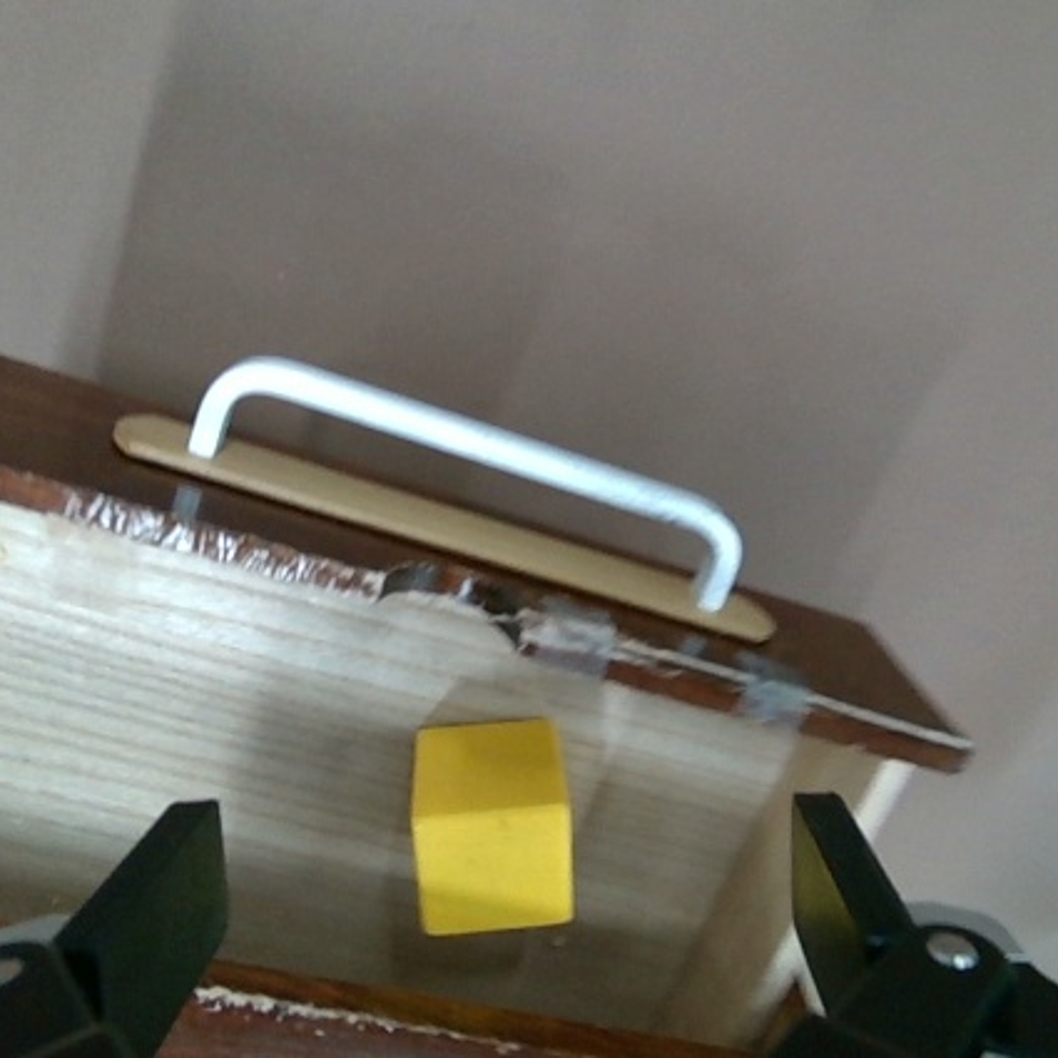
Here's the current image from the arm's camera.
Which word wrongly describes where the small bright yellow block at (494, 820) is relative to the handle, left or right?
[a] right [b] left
b
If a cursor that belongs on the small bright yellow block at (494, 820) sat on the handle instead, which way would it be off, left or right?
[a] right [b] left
b
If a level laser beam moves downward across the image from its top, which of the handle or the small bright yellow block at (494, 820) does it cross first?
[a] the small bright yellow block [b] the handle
b
